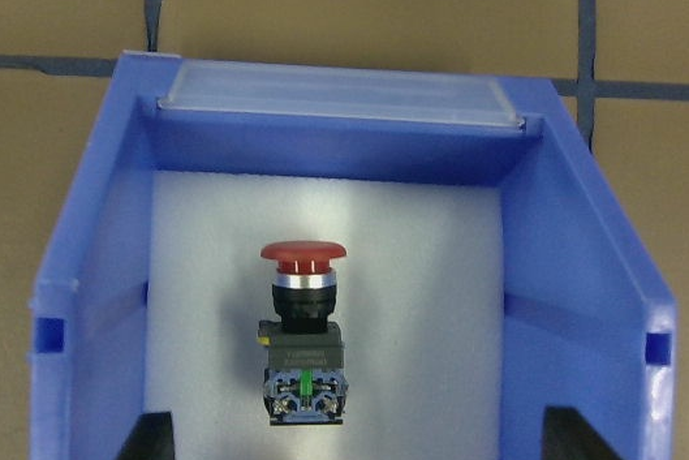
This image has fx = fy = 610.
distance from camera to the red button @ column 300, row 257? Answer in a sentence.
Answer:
The estimated depth of the red button @ column 300, row 257 from the camera is 26.1 cm.
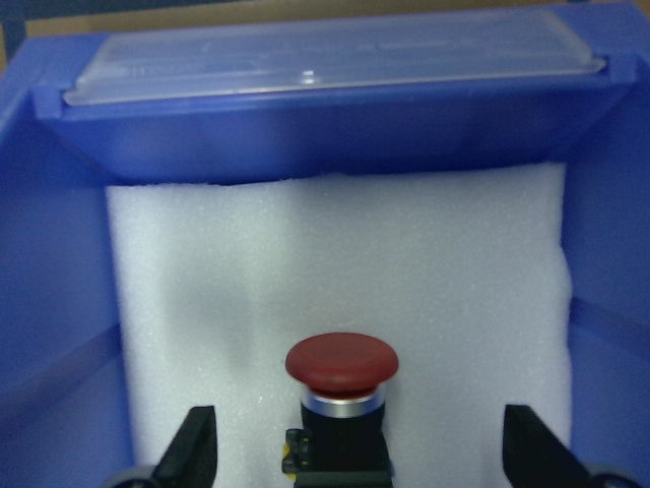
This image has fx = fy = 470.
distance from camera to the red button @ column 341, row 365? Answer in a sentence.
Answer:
The estimated depth of the red button @ column 341, row 365 from the camera is 15.2 cm.
